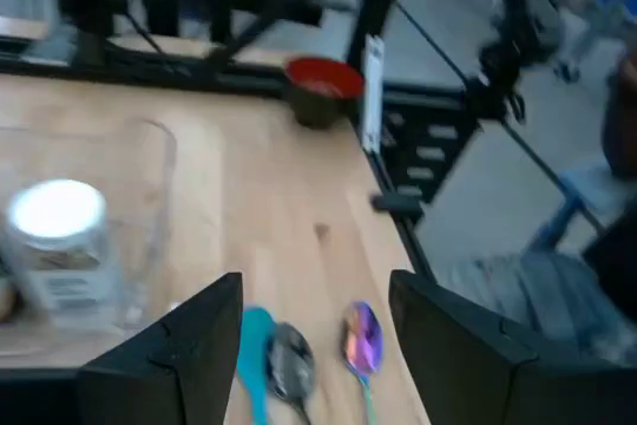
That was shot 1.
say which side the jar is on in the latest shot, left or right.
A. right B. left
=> B
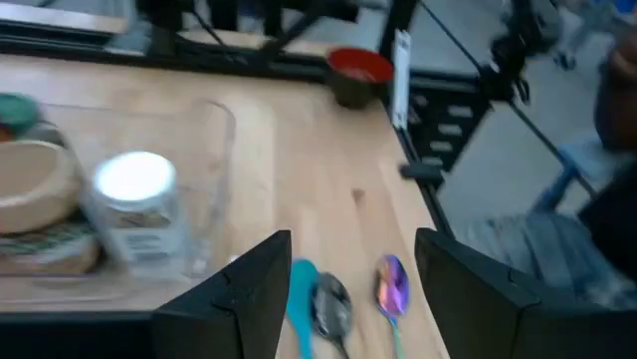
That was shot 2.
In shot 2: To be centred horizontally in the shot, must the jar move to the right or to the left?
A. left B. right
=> B
